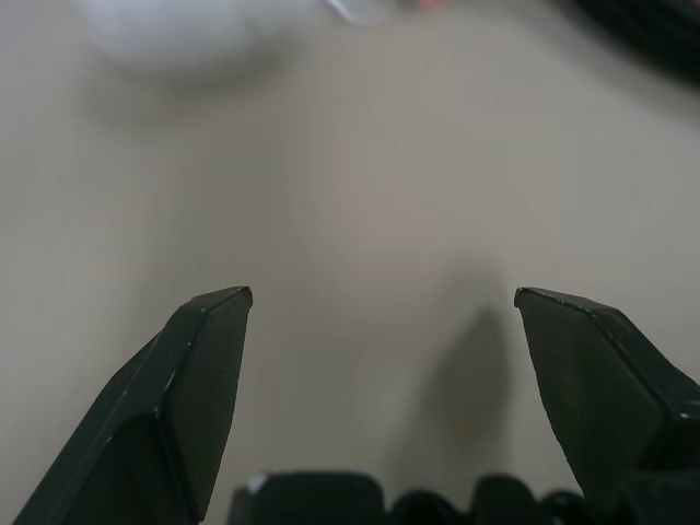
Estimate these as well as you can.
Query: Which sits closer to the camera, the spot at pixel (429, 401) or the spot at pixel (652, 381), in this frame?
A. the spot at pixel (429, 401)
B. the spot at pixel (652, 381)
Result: B. the spot at pixel (652, 381)
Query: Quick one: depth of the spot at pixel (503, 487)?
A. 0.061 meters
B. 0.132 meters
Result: A. 0.061 meters
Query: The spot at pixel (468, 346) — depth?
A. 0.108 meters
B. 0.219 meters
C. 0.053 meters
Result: A. 0.108 meters
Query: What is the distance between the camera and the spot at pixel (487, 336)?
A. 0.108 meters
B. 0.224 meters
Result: A. 0.108 meters
